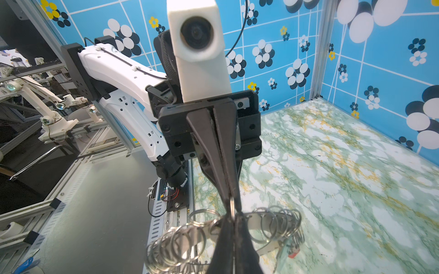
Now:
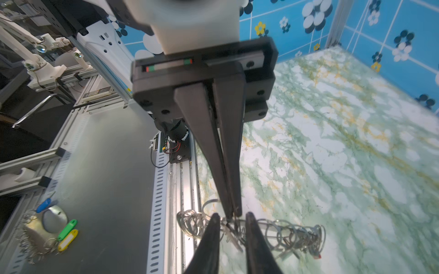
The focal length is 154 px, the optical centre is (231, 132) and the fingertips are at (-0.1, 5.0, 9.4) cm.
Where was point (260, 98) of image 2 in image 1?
[253, 135]
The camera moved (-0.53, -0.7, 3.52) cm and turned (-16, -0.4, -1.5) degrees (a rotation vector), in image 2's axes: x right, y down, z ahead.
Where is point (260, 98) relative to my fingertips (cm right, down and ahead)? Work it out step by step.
In image 1: (253, 135)
Lens distortion: small
Corrected for the turn = (253, 135) rotated by (16, 0.4, 1.5) degrees = (255, 92)
Shift in y = 92 - 98 = -6 px, too small to triangulate
Depth by eye ≈ 13.9 cm
Right of the camera ≈ 2.5 cm
Down from the camera ≈ -2.8 cm
Offset = (right, down, depth) - fingertips = (2.5, -2.8, 13.9) - (-0.1, 5.0, 9.4) = (2.6, -7.8, 4.5) cm
Is that point where the fingertips would close? no
